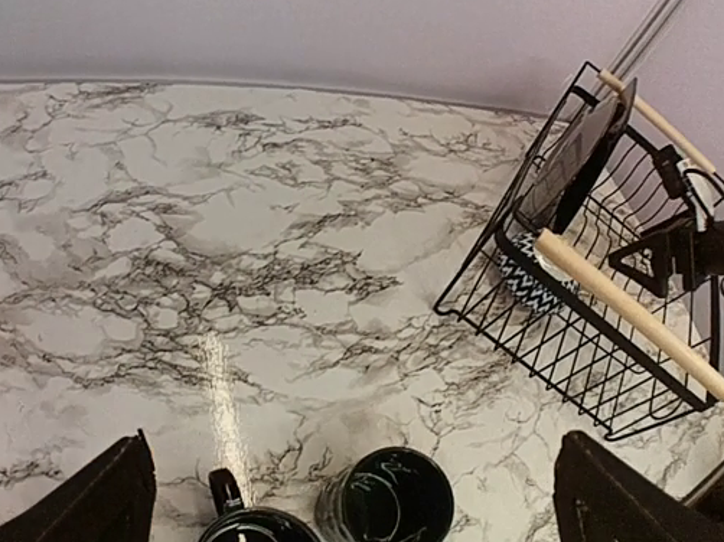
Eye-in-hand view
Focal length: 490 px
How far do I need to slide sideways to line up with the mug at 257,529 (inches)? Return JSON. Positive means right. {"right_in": -2.4}
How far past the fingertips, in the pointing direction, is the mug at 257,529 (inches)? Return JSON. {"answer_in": 4.0}
